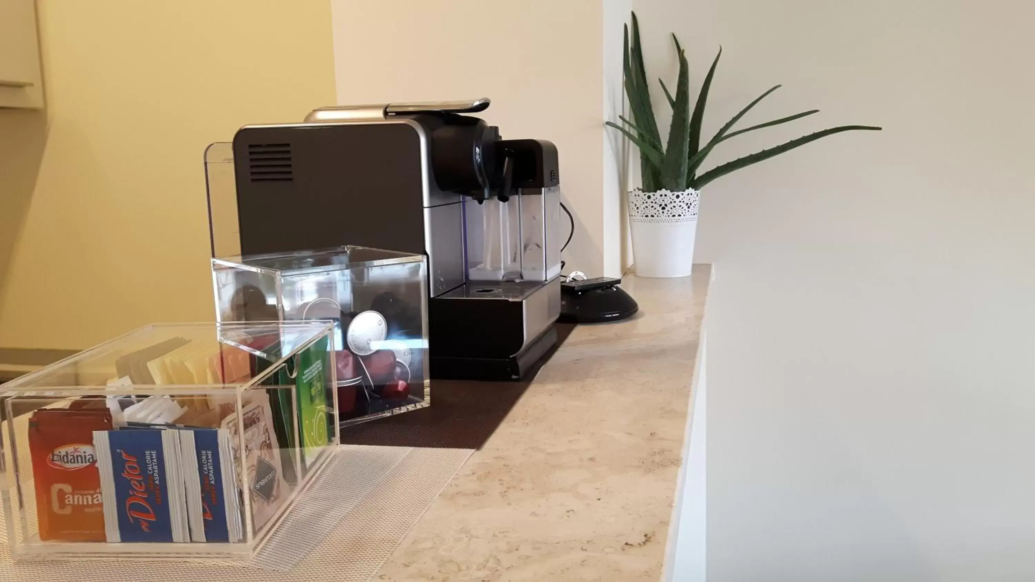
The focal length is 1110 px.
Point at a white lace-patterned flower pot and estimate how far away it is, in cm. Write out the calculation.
Location: (663, 232)
Edges: (661, 276), (664, 190)
Size in the image = sqrt((664 - 661)^2 + (276 - 190)^2) = 86 px
Physical size: about 10.3 cm
Distance = focal length * physical size / size in the image = 1110 * 10.3 / 86 = 132.9 cm
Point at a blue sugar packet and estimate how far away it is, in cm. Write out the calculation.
Location: (210, 485)
Edges: (202, 428), (218, 541)
Size in the image = sqrt((218 - 202)^2 + (541 - 428)^2) = 114 px
Physical size: about 6.2 cm
Distance = focal length * physical size / size in the image = 1110 * 6.2 / 114 = 60.4 cm
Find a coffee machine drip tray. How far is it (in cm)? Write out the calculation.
Location: (493, 329)
Edges: (431, 349), (560, 305)
Size in the image = sqrt((560 - 431)^2 + (349 - 305)^2) = 136 px
Physical size: about 10.9 cm
Distance = focal length * physical size / size in the image = 1110 * 10.9 / 136 = 89.0 cm
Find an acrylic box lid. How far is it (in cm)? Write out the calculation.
Location: (320, 260)
Edges: (214, 264), (423, 256)
Size in the image = sqrt((423 - 214)^2 + (264 - 256)^2) = 209 px
Physical size: about 15.4 cm
Distance = focal length * physical size / size in the image = 1110 * 15.4 / 209 = 81.8 cm
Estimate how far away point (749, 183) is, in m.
1.431
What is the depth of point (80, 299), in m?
1.577
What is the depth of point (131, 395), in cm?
61.1
